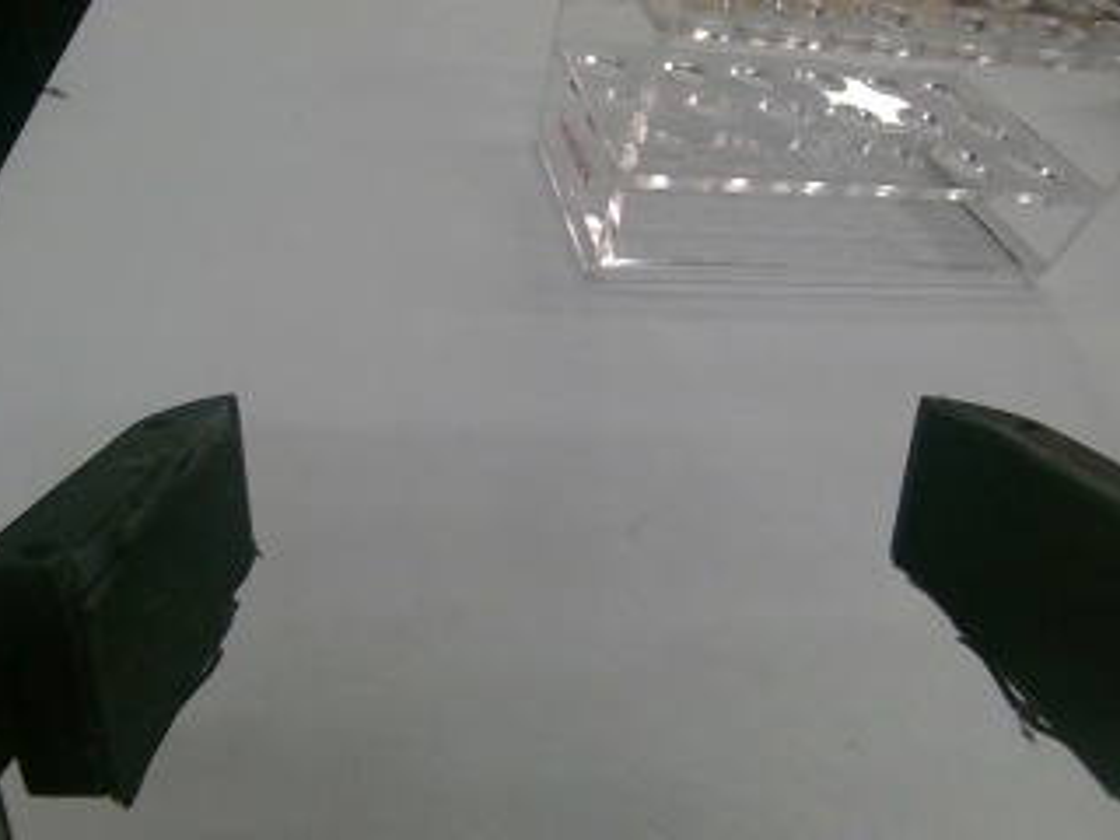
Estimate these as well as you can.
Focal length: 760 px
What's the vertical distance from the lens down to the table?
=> About 12.8 cm
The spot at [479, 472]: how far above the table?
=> About 0.0 cm
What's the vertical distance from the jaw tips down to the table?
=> About 4.6 cm
